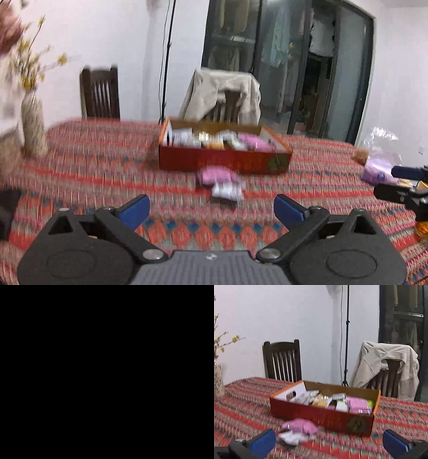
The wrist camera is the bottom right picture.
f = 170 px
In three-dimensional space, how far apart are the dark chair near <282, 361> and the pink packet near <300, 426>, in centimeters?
about 89.6 centimeters

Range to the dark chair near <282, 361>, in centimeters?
about 124.7 centimeters

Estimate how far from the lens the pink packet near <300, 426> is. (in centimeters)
about 41.1 centimeters

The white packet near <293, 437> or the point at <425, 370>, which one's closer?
the white packet near <293, 437>

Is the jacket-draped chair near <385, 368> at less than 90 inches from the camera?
yep

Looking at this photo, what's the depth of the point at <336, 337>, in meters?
about 2.094 meters

